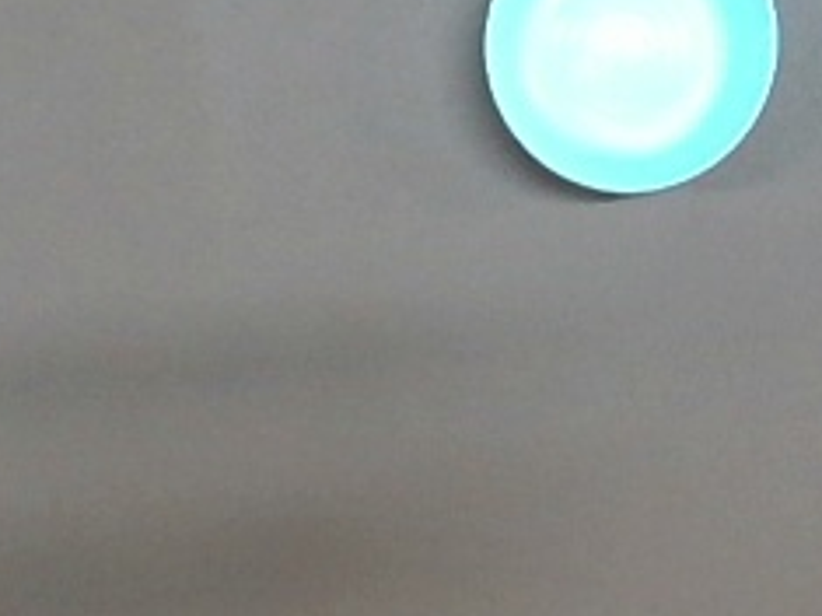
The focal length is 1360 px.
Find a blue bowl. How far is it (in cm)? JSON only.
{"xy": [631, 19], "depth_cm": 58.9}
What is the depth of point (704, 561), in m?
0.63
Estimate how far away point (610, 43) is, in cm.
59.1
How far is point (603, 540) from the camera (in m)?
0.63
